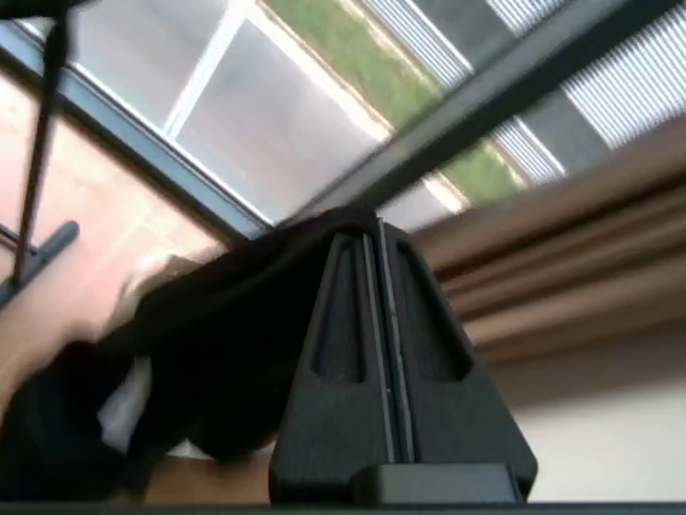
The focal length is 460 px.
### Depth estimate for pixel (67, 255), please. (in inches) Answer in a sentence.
The camera is separated from pixel (67, 255) by 45.2 inches.

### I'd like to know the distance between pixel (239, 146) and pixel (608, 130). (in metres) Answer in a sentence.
The Euclidean distance from pixel (239, 146) to pixel (608, 130) measures 0.934 metres.

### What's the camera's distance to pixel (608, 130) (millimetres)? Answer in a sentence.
The distance from the camera to pixel (608, 130) is 888 millimetres.

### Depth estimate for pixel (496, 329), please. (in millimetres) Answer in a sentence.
Pixel (496, 329) appears at a camera distance of 912 millimetres.

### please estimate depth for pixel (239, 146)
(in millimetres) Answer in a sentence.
The z-distance from the camera to pixel (239, 146) is 1346 millimetres.

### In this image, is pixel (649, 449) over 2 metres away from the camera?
no

